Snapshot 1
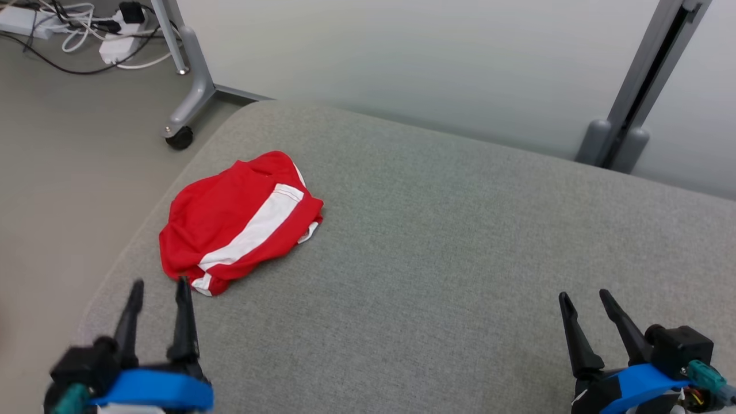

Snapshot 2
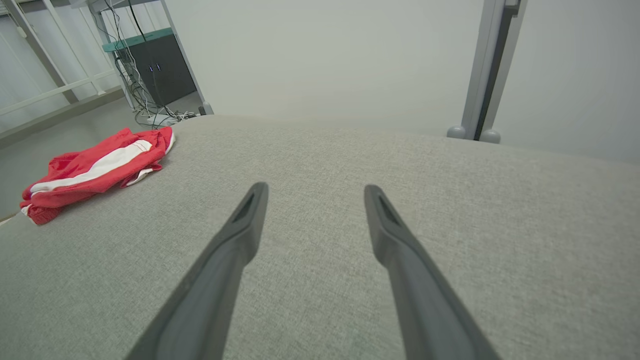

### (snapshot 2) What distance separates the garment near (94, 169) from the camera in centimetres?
33.6 cm.

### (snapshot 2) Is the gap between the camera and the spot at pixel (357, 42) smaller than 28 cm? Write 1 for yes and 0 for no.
0

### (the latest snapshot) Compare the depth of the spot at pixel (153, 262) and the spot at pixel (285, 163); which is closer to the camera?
The spot at pixel (153, 262).

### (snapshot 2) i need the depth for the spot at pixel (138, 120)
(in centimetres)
187.5 cm.

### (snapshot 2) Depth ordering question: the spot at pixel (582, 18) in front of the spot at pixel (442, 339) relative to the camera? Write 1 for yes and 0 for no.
0

